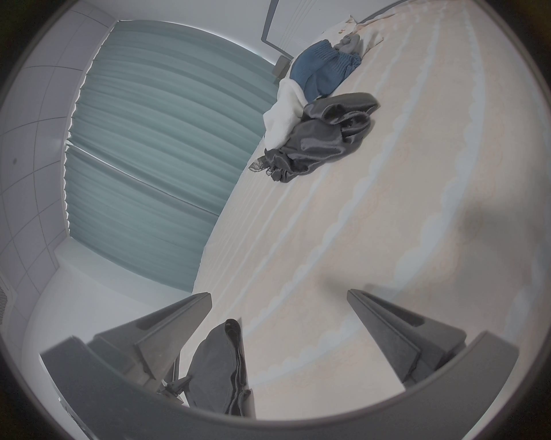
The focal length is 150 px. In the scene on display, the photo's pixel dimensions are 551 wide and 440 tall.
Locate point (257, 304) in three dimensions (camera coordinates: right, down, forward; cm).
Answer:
(-2.6, 12.7, 20.6)

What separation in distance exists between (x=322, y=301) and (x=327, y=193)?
0.121 m

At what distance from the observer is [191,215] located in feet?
5.266

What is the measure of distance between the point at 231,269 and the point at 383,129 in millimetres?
423

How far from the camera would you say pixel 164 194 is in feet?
4.637

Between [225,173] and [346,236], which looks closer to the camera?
[346,236]

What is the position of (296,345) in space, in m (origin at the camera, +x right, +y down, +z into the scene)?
(0.021, 0.122, 0.117)

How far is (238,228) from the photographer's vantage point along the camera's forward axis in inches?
19.45

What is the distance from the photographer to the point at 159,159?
123.6 centimetres

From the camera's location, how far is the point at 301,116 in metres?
0.260

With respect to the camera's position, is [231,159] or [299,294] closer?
[299,294]

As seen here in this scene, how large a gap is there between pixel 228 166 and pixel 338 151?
1.478 metres

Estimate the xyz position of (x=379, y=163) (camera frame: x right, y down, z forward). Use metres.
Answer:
(0.102, -0.056, 0.121)

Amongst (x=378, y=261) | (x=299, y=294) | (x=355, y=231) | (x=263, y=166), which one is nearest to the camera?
(x=378, y=261)

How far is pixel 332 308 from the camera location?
10.9 centimetres

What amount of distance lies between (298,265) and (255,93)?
1.627 m

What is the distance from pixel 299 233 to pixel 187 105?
1.649 metres

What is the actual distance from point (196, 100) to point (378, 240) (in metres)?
1.706

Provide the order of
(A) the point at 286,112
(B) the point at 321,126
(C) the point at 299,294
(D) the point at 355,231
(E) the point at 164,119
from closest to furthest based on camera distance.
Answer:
(D) the point at 355,231, (C) the point at 299,294, (B) the point at 321,126, (A) the point at 286,112, (E) the point at 164,119

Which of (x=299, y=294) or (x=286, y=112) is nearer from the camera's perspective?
(x=299, y=294)

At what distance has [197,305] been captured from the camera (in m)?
0.074

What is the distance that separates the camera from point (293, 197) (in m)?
0.246

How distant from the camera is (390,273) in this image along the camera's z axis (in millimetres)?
82
